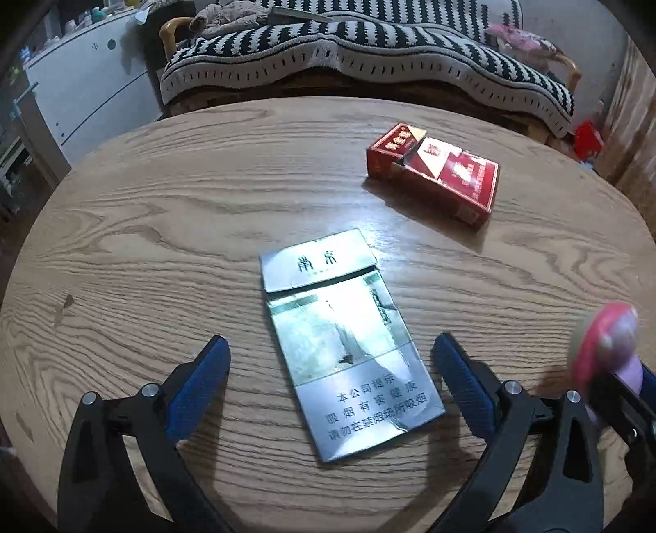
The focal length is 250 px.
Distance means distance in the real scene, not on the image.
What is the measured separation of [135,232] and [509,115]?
1061 millimetres

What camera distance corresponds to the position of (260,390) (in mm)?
105

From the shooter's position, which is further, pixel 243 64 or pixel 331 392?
pixel 243 64

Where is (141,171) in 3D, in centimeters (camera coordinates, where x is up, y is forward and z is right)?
(10.0, 19.8, -19.9)

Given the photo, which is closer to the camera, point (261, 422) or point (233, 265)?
point (261, 422)

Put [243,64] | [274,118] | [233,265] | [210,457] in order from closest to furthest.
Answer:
[210,457], [233,265], [274,118], [243,64]

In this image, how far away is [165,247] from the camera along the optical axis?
0.147 meters

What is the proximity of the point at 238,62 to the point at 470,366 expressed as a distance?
0.922m

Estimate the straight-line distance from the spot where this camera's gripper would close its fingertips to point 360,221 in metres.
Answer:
0.070

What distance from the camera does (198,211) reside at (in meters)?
0.161

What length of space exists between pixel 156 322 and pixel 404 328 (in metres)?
0.137

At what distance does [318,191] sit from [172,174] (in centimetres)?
14.2

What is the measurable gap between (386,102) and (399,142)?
0.438 ft

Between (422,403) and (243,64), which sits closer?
(422,403)

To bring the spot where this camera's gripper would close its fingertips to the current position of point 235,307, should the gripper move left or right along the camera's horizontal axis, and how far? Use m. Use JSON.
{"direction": "left", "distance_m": 0.049}

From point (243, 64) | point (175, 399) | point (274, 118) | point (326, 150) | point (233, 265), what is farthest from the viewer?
point (243, 64)

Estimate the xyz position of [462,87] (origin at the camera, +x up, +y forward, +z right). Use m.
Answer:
(0.582, 0.576, 0.432)

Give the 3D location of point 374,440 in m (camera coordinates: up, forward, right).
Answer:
(-0.072, 0.085, 0.019)

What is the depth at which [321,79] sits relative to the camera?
634mm

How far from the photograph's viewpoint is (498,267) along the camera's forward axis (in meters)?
0.135

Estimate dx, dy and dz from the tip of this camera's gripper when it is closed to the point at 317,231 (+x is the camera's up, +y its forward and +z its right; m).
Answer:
(0.056, 0.019, -0.007)

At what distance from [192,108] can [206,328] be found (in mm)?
980

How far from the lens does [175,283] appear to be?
0.133 metres

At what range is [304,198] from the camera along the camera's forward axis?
0.535 ft

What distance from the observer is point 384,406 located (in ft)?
0.302

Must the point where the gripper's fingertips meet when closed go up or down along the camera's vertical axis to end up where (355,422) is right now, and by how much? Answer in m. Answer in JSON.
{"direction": "down", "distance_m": 0.029}

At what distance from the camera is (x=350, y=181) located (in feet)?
0.560
